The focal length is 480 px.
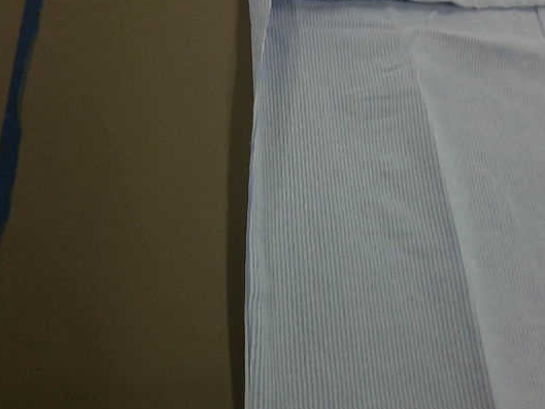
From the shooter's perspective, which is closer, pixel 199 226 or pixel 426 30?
pixel 199 226

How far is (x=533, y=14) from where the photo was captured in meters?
0.388

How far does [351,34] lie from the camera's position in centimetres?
32.9

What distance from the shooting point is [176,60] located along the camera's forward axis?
0.295m

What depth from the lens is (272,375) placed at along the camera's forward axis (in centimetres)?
23.4

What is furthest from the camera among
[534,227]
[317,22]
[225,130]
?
[317,22]

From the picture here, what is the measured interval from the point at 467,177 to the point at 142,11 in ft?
0.758

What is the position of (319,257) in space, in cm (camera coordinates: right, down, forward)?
(2.6, 2.9, 26.5)

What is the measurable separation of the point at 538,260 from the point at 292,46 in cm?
20.6

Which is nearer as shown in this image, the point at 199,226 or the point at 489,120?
the point at 199,226

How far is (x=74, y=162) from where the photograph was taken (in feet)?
0.837

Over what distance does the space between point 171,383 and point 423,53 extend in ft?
0.884

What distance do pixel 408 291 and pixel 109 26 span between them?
0.237 meters

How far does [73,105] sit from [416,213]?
0.679 feet

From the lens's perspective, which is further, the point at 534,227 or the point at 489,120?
the point at 489,120

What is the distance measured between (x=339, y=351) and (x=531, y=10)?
324mm

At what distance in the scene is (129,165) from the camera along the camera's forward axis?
0.262 m

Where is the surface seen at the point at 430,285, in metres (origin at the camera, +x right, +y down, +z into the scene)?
(0.090, 0.046, 0.272)

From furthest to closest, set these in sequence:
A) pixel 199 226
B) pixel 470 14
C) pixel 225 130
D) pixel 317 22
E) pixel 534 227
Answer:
1. pixel 470 14
2. pixel 317 22
3. pixel 534 227
4. pixel 225 130
5. pixel 199 226

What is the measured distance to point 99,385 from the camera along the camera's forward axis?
0.711 ft

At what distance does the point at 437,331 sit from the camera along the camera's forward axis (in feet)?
0.861

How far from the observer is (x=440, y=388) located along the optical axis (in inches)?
9.87

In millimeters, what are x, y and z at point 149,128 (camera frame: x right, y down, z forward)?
(-69, -43, 273)
